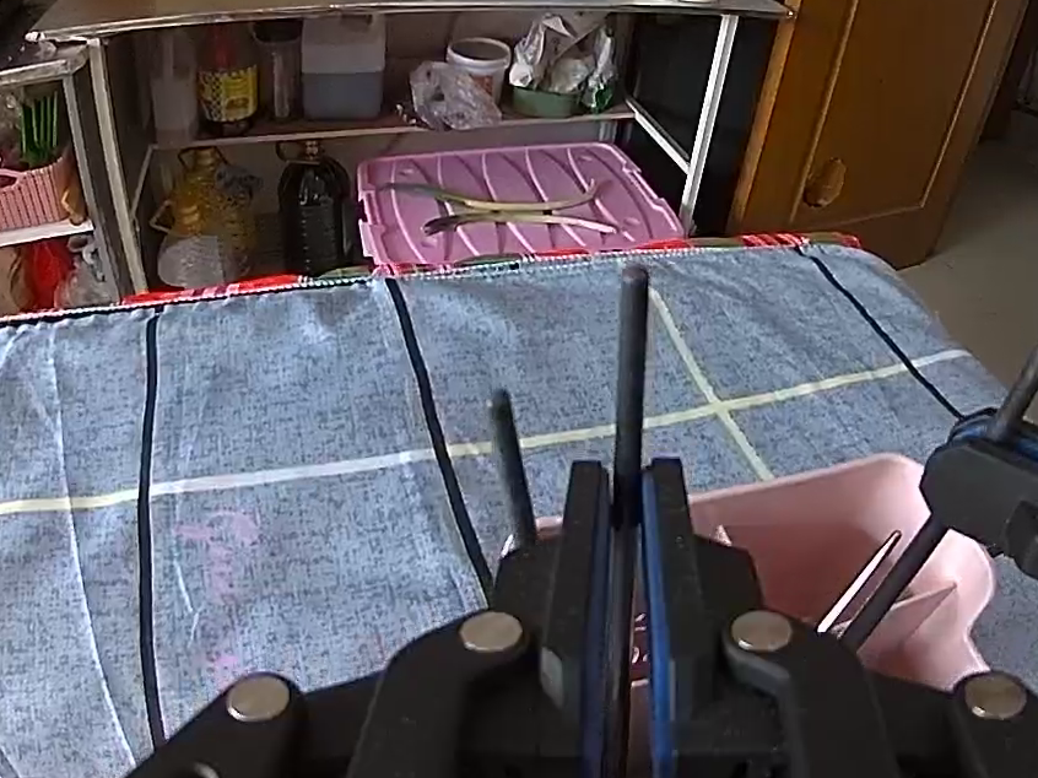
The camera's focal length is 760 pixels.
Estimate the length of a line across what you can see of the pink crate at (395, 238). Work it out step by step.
Actual size ≈ 53.6 cm
Opposite edges: (360, 216), (650, 189)
Size in the image = sqrt((650 - 360)^2 + (216 - 189)^2) = 291 px
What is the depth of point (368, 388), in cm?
40.4
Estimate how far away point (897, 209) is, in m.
1.812
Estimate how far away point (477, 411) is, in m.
0.412
